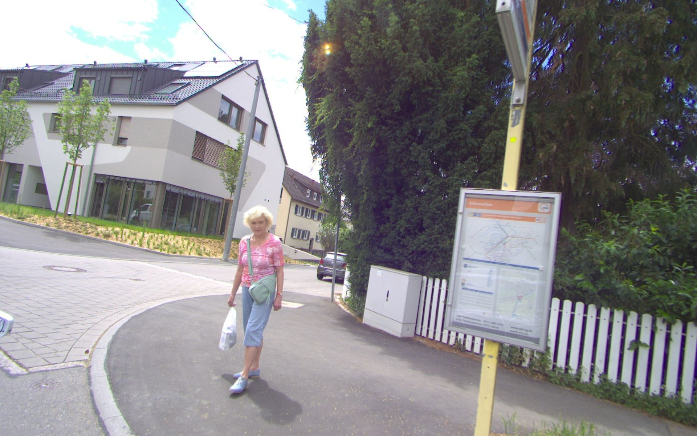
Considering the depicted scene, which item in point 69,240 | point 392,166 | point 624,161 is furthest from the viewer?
point 69,240

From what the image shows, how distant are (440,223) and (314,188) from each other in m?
50.8

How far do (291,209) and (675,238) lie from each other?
42.5m

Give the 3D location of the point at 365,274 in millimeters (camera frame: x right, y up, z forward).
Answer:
(333, -989, 7919)

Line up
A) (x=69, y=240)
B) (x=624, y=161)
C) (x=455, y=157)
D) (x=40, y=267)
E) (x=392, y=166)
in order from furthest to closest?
(x=69, y=240)
(x=40, y=267)
(x=624, y=161)
(x=392, y=166)
(x=455, y=157)

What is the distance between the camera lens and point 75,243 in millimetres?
13062

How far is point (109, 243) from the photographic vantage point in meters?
14.7

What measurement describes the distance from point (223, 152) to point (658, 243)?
79.6 ft

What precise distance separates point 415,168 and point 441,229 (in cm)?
126

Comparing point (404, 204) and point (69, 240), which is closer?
point (404, 204)

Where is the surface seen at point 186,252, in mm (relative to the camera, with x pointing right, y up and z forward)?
(-7488, -1072, 16376)

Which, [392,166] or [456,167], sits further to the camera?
[392,166]

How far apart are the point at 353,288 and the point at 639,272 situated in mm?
5307

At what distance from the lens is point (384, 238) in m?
7.55

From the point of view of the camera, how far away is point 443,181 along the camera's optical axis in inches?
240

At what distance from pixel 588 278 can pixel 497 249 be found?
374 centimetres

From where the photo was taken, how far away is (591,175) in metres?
6.35

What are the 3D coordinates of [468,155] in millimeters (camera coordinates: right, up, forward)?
(2062, 1212, 6246)

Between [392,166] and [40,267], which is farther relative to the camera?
[40,267]

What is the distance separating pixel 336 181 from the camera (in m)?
7.63

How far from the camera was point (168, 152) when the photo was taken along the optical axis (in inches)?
801

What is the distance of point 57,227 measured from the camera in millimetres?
14720

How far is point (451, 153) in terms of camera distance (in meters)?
6.04
